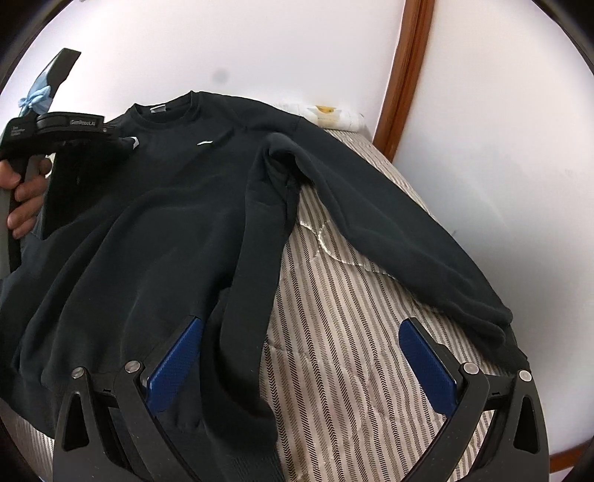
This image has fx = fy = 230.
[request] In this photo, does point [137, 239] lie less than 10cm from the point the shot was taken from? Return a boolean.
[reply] False
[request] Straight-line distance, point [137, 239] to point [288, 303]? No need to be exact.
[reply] 14cm
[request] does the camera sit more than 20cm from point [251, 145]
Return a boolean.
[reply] True
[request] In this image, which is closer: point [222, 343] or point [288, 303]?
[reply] Point [222, 343]
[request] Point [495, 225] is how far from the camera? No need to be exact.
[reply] 28cm
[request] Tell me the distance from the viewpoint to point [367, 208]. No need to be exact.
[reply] 23cm
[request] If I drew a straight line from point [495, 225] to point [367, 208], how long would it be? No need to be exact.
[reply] 27cm
